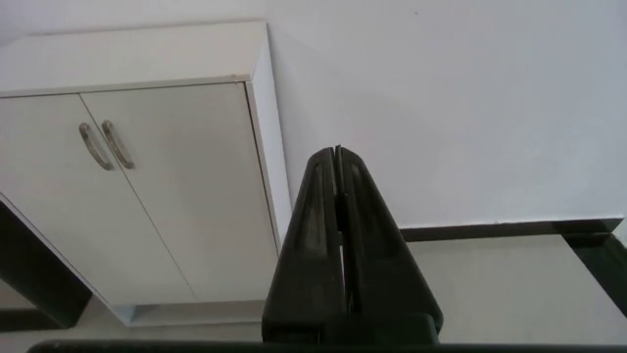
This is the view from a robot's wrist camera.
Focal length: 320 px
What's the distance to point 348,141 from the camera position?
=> Roughly 887 millimeters from the viewpoint.
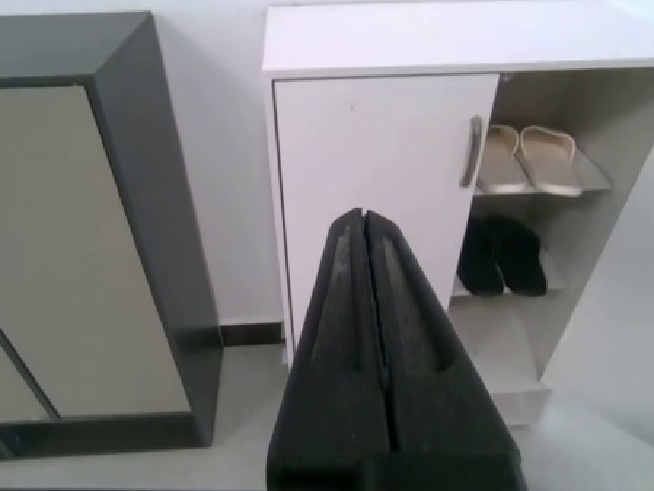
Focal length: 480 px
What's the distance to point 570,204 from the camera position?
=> Roughly 801 millimeters from the viewpoint.
